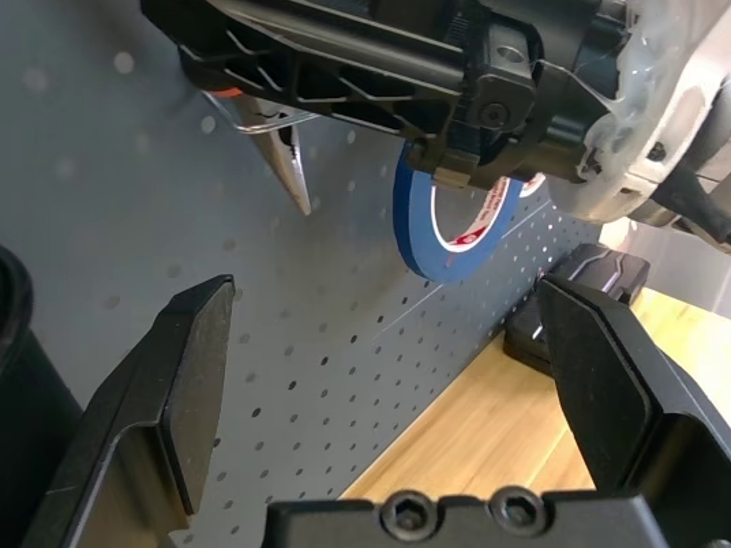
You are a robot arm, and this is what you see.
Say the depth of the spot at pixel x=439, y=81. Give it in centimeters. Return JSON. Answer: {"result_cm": 12.4}
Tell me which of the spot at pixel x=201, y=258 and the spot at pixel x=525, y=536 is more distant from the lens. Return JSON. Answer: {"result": "spot at pixel x=201, y=258"}
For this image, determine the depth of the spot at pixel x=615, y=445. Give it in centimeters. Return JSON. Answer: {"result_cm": 9.4}
